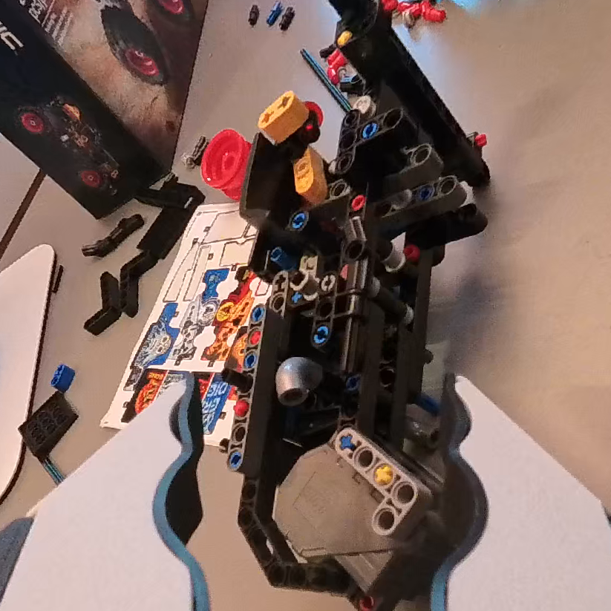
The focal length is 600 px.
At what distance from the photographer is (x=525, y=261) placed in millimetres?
226

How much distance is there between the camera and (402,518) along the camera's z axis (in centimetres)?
13.2

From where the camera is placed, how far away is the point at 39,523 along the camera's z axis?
86 mm

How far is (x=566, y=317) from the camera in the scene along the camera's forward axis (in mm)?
202

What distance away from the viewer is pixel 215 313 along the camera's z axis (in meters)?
0.314

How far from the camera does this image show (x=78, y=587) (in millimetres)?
73

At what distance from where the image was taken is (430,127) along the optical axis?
234 mm
